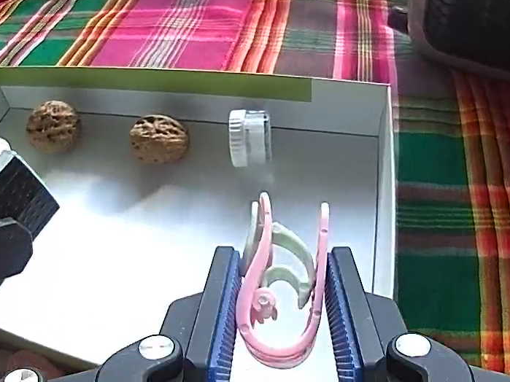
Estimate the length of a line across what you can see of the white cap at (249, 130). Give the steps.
True size ≈ 2.5 cm
Opposite edges: (248, 110), (251, 165)
Apparent size = √((251 − 248)² + (165 − 110)²) = 55 px
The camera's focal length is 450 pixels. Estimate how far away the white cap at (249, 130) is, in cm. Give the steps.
Depth = focal length × true size / apparent size = 450 × 2.5 / 55 = 20.5 cm
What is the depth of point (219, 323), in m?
0.09
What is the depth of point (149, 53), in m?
0.29
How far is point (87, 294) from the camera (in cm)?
17.5
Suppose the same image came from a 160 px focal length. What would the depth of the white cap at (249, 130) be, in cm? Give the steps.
Depth = focal length × true size / apparent size = 160 × 2.5 / 55 = 7.3 cm
